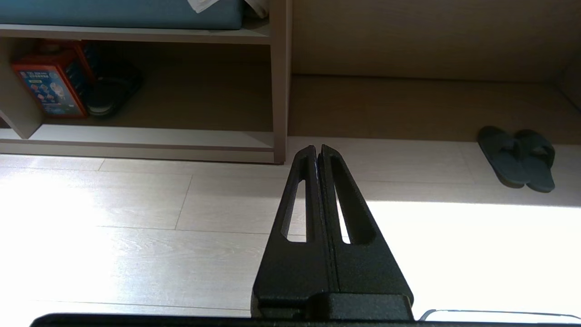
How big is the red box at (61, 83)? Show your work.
True size ≈ 16.4 cm
Edges: (33, 96), (84, 73)
Size in the image = sqrt((84 - 33)^2 + (96 - 73)^2) = 56 px
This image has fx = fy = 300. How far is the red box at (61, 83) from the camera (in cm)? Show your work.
Distance from the camera = focal length * true size / size in the image = 300 * 16.4 / 56 = 87.9 cm
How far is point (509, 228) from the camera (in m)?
0.82
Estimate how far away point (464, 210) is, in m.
0.86
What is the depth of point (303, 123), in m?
1.09
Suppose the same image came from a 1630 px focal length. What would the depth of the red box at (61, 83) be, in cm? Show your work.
Distance from the camera = focal length * true size / size in the image = 1630 * 16.4 / 56 = 477.4 cm
